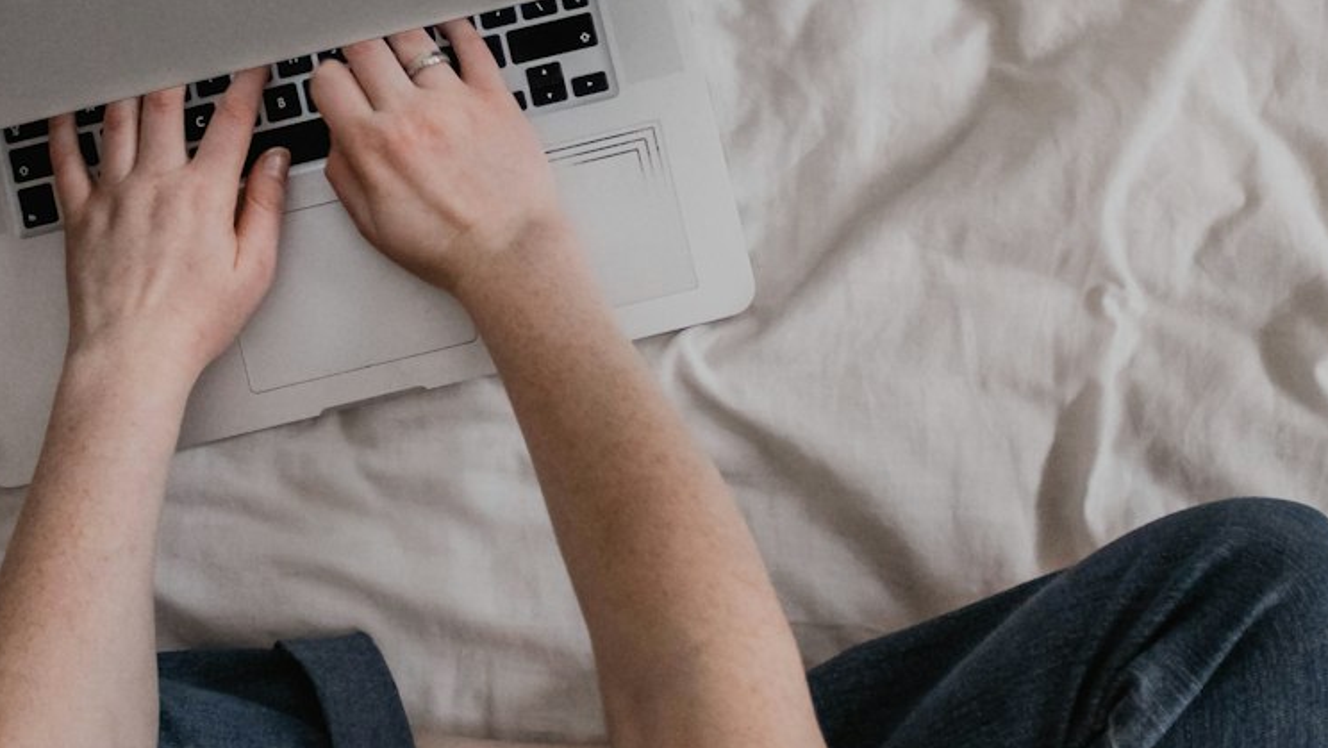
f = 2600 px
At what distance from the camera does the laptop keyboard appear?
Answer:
109.4 cm
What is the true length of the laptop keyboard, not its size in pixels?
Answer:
25.5 cm
